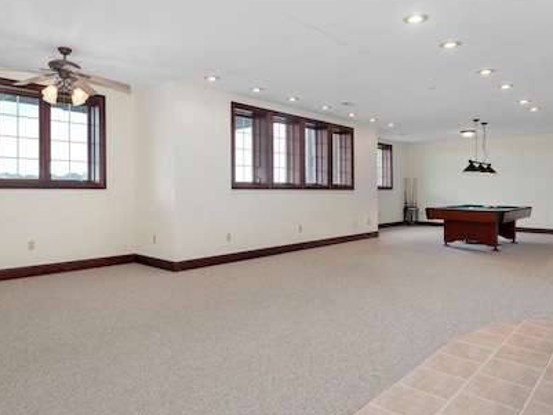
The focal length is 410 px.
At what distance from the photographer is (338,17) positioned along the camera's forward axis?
3342 millimetres

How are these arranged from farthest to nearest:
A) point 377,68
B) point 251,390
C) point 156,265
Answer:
point 156,265 > point 377,68 > point 251,390

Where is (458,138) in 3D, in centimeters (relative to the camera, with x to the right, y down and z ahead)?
(477, -181, 1076)

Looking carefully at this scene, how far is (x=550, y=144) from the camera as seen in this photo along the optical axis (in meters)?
9.67

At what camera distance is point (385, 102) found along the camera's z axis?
6.59 meters

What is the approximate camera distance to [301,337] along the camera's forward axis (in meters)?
2.95

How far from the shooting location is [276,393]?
2133 millimetres

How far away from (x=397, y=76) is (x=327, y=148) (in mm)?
2963

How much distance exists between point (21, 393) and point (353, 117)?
23.0 feet

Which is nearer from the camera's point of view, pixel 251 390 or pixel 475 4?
pixel 251 390

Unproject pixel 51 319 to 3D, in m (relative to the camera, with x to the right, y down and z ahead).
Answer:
(-1.84, 0.91, 3.41)

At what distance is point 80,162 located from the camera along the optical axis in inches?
222

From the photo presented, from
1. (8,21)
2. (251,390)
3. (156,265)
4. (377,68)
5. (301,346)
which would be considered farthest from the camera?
(156,265)

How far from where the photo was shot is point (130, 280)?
4.89 meters

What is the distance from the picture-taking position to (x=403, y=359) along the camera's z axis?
8.33ft

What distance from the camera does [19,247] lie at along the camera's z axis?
5.00 m

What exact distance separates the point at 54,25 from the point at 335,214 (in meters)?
5.68

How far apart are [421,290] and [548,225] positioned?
7333 mm

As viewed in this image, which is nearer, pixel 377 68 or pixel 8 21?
pixel 8 21

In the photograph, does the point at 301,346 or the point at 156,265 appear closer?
the point at 301,346

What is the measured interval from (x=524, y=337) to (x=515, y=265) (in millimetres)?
3150

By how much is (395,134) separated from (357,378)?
28.2ft

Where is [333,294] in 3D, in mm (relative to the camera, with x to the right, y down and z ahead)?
(572, 875, 4169)
